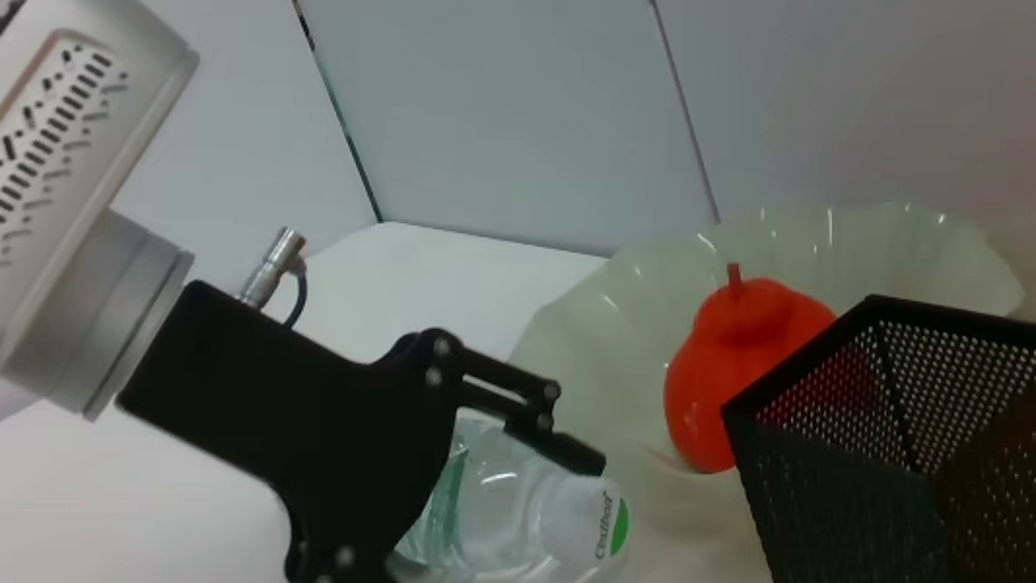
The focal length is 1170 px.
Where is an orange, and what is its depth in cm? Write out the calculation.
Pixel: (745, 356)
Endpoints: (674, 446), (785, 286)
Size in pixels = √((785 - 674)² + (446 - 286)²) = 195 px
Real size ≈ 8.3 cm
Depth = focal length × real size / size in pixels = 1170 × 8.3 / 195 = 49.8 cm
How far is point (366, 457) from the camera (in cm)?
34.4
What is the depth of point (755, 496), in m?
0.336
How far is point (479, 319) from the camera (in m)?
0.741
